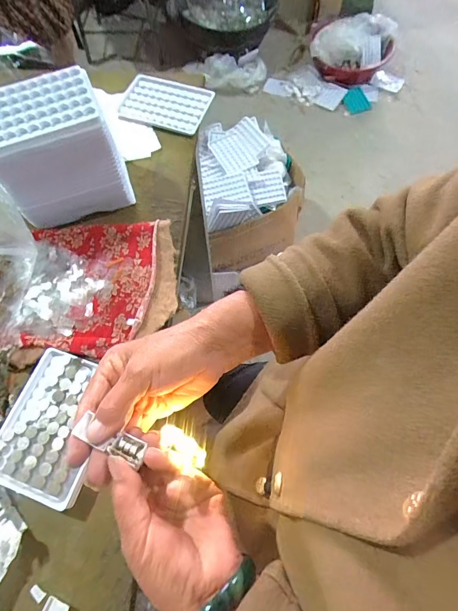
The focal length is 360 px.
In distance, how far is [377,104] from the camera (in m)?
1.49

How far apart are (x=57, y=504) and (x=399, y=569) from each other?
288mm

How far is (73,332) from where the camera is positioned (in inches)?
15.55

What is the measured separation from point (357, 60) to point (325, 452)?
1.70 m

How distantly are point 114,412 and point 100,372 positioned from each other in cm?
3.9

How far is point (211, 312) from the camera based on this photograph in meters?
0.30

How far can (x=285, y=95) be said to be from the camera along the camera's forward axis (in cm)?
152.8

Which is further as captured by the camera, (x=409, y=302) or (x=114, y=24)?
(x=114, y=24)

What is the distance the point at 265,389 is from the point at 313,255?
18.1 cm

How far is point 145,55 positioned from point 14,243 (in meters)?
1.67

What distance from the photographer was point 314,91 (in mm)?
1519

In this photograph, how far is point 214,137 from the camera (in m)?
1.00

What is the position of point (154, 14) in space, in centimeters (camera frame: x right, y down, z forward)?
(-31.4, -122.0, 153.1)

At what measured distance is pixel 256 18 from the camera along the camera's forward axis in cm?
147.0

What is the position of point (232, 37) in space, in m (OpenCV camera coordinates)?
(0.015, -1.089, 1.485)

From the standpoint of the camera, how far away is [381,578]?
17.2cm

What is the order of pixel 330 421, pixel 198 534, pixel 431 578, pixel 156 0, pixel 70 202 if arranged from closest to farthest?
pixel 431 578 < pixel 330 421 < pixel 198 534 < pixel 70 202 < pixel 156 0

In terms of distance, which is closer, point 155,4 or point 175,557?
point 175,557

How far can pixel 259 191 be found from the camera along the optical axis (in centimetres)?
96.0

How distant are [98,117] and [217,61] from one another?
141.1 centimetres

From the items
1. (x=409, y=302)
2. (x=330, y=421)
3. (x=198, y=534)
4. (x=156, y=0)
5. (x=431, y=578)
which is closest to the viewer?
(x=431, y=578)

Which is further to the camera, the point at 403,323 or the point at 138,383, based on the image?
the point at 138,383

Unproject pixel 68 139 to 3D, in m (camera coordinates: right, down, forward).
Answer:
(-0.166, -0.171, 0.377)
